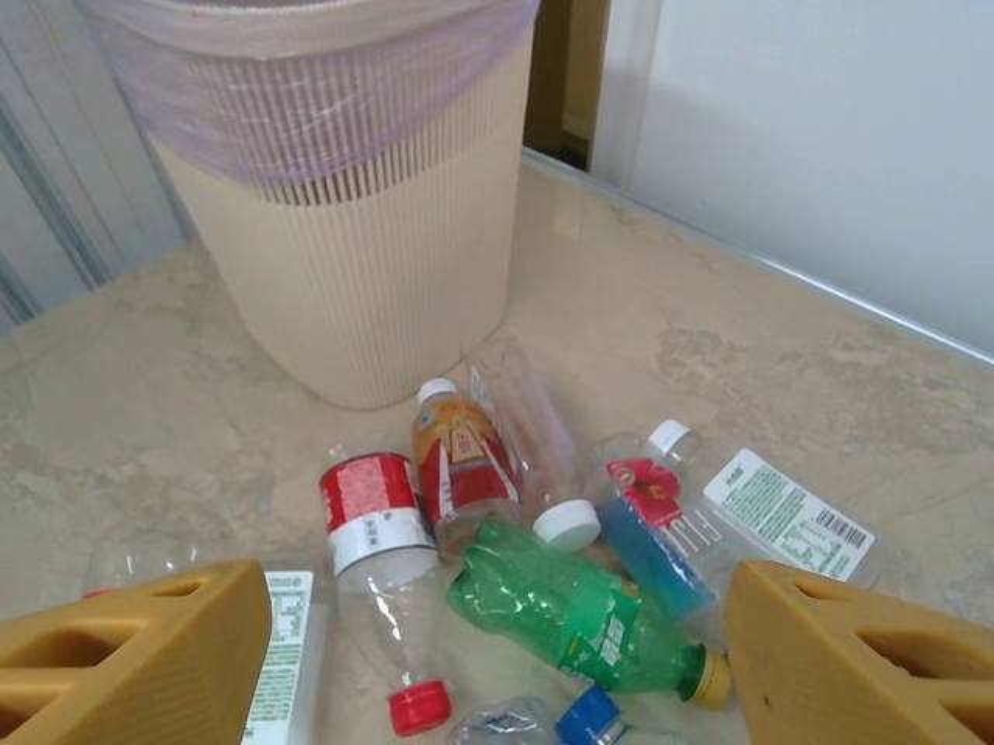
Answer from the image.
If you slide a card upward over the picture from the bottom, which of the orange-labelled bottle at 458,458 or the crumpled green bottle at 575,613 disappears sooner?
the crumpled green bottle
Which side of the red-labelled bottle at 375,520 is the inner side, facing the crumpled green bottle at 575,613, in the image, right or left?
right
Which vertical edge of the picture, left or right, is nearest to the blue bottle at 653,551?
right
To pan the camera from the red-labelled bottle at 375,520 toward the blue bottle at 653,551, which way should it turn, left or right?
right
